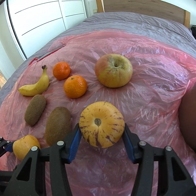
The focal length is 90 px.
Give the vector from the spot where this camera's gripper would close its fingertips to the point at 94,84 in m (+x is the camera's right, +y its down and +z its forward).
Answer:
(-0.012, -0.067, 0.055)

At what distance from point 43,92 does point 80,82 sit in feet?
0.365

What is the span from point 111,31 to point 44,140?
0.427m

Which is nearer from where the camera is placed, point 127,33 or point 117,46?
point 117,46

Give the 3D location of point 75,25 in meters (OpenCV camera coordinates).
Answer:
(-0.366, -1.136, 1.087)

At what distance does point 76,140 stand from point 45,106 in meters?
0.127

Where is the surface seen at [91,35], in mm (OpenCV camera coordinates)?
(-32, -277, 341)

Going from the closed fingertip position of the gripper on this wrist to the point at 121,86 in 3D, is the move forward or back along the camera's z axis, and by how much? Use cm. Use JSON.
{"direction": "forward", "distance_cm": 3.8}

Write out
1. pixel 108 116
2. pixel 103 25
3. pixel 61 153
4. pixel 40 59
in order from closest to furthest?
pixel 61 153 < pixel 108 116 < pixel 40 59 < pixel 103 25

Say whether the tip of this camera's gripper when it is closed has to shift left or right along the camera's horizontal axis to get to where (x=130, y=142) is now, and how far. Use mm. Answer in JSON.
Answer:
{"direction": "right", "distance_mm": 25}

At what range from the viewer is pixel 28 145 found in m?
0.098

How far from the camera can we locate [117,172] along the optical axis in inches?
3.25

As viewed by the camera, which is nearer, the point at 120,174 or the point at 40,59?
the point at 120,174

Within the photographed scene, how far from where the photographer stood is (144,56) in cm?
19.2

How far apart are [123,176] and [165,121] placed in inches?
3.87

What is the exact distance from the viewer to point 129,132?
92 mm

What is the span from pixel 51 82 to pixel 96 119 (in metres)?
0.181

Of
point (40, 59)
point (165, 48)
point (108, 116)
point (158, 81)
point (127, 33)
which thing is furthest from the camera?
point (40, 59)

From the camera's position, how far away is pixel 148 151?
2.35 inches

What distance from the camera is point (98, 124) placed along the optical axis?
91mm

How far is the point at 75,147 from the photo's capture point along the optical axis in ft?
0.263

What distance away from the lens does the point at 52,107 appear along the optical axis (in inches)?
6.60

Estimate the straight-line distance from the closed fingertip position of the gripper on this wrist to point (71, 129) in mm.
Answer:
47

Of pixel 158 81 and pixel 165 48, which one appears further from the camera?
pixel 165 48

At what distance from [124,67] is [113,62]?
20mm

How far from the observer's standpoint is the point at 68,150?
0.068 meters

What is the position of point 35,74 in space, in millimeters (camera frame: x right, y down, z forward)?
(-211, -81, 252)
